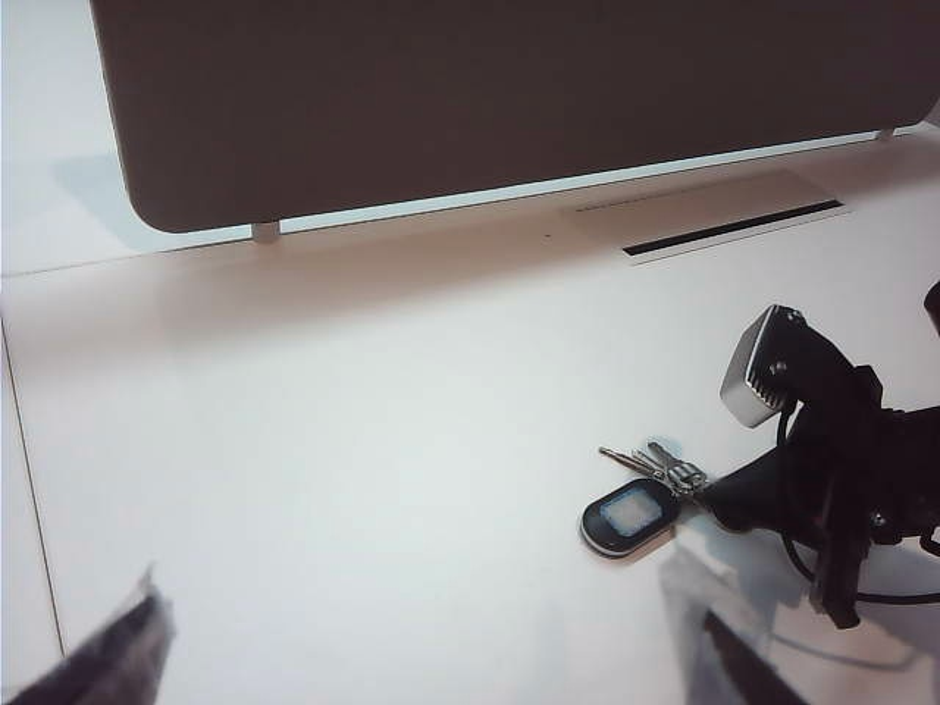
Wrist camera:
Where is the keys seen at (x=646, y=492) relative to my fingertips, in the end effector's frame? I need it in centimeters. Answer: Right: 11.0 cm / down: 20.1 cm / forward: 26.3 cm.
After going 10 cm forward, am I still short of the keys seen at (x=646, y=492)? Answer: Yes.
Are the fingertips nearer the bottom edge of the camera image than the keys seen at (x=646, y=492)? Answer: Yes.
